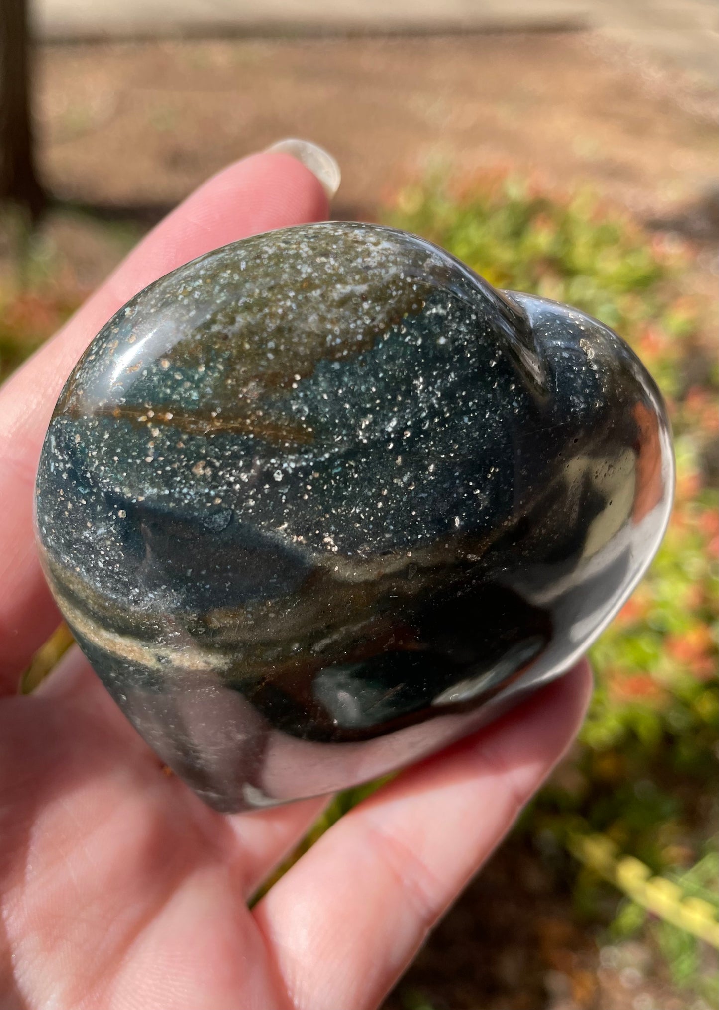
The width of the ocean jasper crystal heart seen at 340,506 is 0.070 m.
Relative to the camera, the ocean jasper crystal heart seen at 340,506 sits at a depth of 0.144 m.
